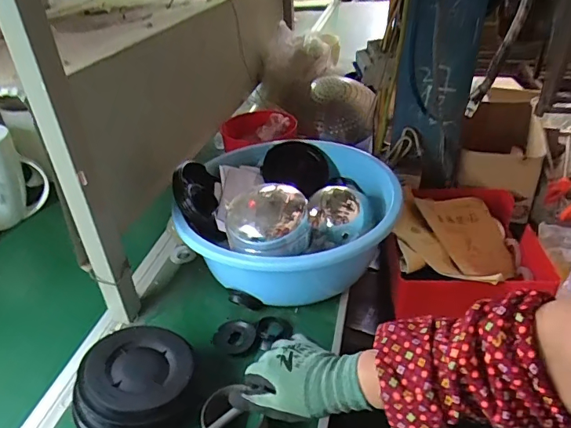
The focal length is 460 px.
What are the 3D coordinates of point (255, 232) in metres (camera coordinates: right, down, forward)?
(-0.043, 0.026, 0.659)

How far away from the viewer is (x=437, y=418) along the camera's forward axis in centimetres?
42.2

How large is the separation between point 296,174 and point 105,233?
1.512 ft

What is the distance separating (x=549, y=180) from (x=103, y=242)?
3.366 feet

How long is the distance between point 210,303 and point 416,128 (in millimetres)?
684

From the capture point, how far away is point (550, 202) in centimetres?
118.3

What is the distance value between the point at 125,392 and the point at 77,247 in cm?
22.9

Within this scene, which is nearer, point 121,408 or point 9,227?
point 121,408

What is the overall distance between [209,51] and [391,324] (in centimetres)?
105.9

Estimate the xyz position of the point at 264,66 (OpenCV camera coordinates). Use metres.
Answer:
(-0.074, -0.529, 1.647)

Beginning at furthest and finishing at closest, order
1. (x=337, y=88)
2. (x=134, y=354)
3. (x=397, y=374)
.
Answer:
(x=337, y=88) > (x=134, y=354) > (x=397, y=374)

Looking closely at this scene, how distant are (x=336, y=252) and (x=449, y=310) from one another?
318 mm

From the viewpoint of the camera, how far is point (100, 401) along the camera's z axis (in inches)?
20.60

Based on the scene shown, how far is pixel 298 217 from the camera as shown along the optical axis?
0.694 m

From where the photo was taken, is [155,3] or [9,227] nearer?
[9,227]

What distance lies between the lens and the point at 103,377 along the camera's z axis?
546 millimetres

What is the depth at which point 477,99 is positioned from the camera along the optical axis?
1.689 ft

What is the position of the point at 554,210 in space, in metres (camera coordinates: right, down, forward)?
(0.706, -0.009, 1.211)

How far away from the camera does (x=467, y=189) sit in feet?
3.567

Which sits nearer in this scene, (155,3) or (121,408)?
(121,408)

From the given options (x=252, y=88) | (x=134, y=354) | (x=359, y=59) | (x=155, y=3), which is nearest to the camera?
(x=134, y=354)

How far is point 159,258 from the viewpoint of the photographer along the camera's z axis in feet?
2.923

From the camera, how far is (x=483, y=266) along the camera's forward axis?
98.1 cm
